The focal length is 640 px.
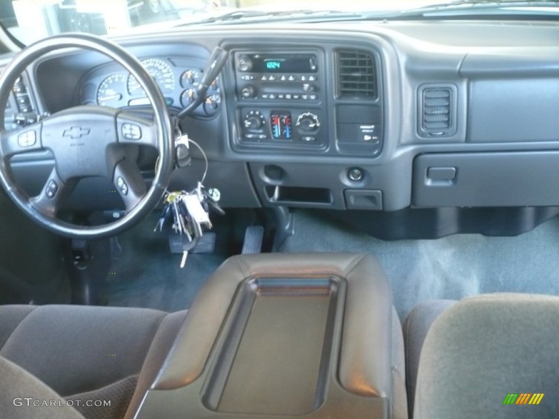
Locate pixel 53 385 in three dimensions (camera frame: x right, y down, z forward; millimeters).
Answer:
(-445, 347, 1253)

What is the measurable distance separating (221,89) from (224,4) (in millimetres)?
550

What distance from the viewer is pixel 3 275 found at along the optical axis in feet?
6.24

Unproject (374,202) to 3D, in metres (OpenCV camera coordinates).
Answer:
(0.28, -0.02, 1.85)

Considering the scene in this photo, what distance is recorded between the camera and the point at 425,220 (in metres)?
2.08

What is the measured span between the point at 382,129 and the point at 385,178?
165 mm

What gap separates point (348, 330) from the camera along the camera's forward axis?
1.11m

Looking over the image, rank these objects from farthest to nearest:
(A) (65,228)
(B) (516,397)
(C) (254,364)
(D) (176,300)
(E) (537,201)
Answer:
(D) (176,300) → (E) (537,201) → (A) (65,228) → (C) (254,364) → (B) (516,397)

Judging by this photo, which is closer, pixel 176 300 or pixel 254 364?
pixel 254 364

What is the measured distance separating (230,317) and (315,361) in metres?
0.20

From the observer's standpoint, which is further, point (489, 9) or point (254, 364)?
point (489, 9)

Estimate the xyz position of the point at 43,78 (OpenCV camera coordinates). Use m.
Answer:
(-0.66, -0.37, 1.78)

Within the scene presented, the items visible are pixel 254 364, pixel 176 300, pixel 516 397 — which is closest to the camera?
pixel 516 397

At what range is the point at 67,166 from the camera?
1.54 meters

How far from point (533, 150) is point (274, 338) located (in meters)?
0.94

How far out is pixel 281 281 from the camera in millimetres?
1316

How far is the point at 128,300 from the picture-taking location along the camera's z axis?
2.23 metres

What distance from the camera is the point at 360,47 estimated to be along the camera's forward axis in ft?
5.11

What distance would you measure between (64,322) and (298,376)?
0.60 metres

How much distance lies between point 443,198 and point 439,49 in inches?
17.1

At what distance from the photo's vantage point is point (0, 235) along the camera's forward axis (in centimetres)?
189

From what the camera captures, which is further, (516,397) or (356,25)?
(356,25)

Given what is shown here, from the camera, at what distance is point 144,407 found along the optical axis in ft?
3.26
